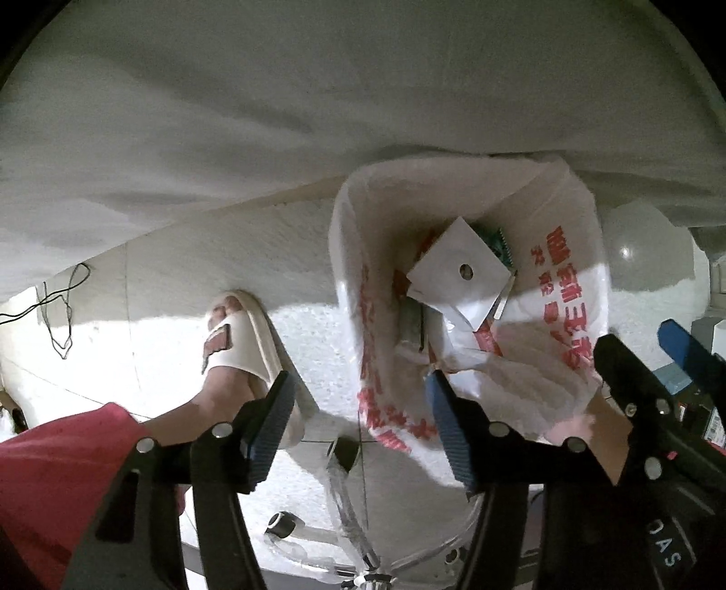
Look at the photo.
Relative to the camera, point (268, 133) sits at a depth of ten centimetres.
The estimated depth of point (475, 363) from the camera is thirty centimetres.
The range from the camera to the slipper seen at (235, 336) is thirty-six centimetres.
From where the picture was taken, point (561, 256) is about twenty-two centimetres away.
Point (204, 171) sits twelve centimetres from the camera.
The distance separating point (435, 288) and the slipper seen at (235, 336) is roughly twenty-seven centimetres.
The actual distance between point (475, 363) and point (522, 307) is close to nine centimetres.
